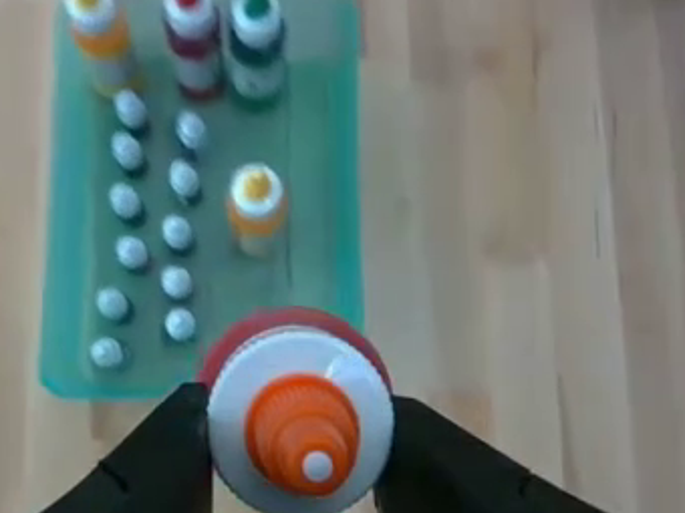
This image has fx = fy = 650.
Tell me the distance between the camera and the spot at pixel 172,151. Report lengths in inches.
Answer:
17.7 in or so.
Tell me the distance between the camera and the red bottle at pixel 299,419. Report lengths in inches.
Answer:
3.5 in or so.
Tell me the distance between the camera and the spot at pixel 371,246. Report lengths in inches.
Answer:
17.9 in or so.
